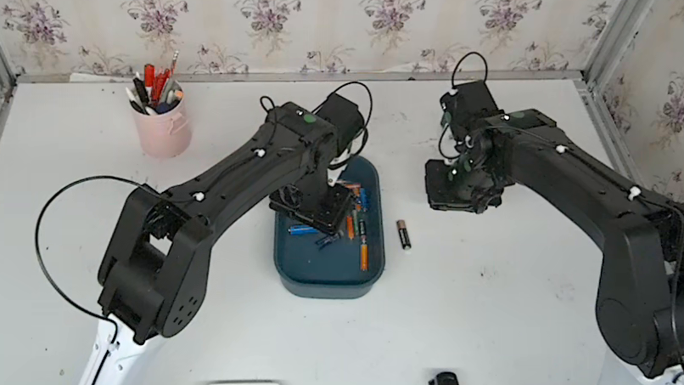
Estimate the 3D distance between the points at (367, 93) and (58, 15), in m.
0.632
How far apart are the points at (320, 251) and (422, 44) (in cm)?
49.4
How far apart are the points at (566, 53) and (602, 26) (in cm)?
8.7
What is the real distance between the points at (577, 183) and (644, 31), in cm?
71.3
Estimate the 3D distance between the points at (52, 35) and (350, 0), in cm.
57.0
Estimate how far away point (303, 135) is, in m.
0.708
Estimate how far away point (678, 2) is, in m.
1.044
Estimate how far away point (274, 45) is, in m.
1.230
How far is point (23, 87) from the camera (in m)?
1.243
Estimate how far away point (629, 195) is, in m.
0.556
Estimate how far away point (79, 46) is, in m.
1.209
